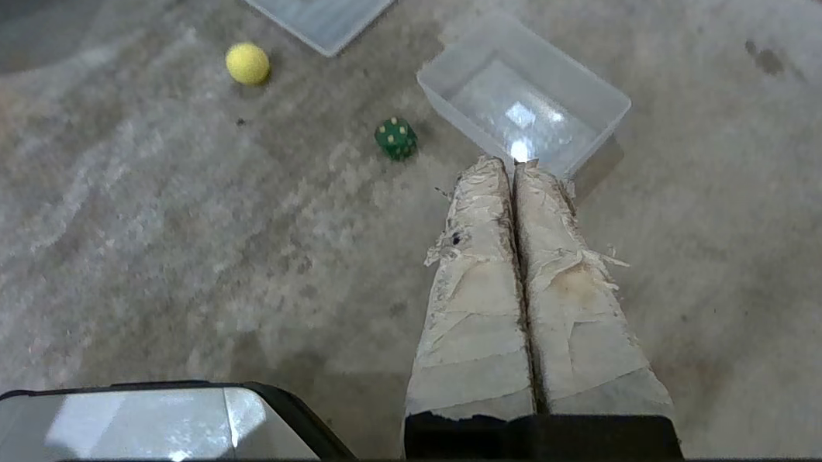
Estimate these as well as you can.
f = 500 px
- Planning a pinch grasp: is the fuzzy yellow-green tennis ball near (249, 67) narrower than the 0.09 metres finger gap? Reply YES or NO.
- YES
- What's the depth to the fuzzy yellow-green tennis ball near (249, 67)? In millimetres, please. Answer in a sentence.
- The fuzzy yellow-green tennis ball near (249, 67) appears at a camera distance of 809 millimetres.
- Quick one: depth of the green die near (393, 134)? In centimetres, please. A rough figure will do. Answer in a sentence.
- The estimated depth of the green die near (393, 134) from the camera is 73 centimetres.
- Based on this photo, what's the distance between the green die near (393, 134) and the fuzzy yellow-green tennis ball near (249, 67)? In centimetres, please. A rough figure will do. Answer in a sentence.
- A string stretched from the green die near (393, 134) to the fuzzy yellow-green tennis ball near (249, 67) would measure 29 centimetres.
